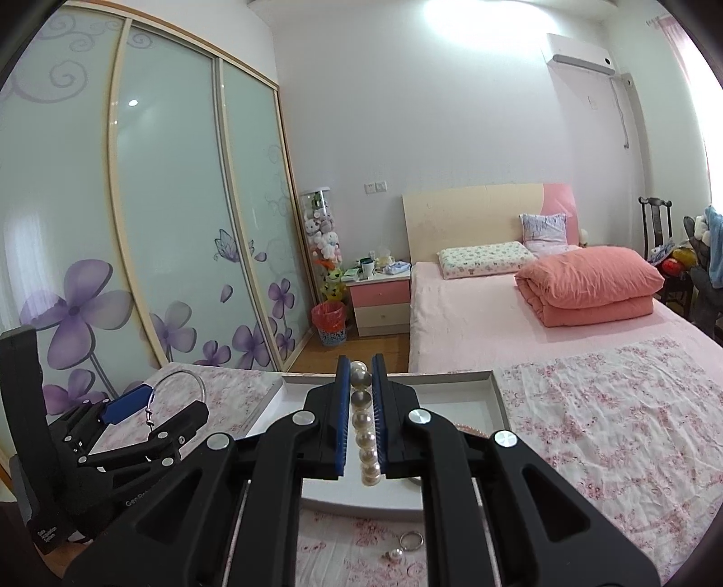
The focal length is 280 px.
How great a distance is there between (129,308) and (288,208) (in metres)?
1.594

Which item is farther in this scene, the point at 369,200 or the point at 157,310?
the point at 369,200

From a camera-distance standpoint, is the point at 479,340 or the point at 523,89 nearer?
the point at 479,340

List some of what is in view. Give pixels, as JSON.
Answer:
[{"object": "pearl earring", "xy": [396, 554]}, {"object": "white pearl bracelet", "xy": [364, 433]}]

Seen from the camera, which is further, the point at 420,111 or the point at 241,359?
the point at 420,111

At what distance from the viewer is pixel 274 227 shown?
6.214ft

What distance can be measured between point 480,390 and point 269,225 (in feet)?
5.923

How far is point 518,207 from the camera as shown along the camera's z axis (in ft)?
6.117

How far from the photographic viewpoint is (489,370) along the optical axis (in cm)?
34.7

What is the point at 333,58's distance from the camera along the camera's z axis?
5.810ft

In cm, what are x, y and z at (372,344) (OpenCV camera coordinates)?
(8.0, 37.8, 201.4)

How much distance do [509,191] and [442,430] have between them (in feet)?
7.443

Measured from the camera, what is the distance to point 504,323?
1096 millimetres

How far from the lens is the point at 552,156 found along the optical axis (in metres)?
1.707

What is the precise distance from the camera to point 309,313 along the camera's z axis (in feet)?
7.760

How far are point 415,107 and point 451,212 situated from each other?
36.03 inches

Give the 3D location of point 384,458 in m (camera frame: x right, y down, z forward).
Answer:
(0.006, 0.044, 0.065)

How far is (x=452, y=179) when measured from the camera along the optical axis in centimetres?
197.6
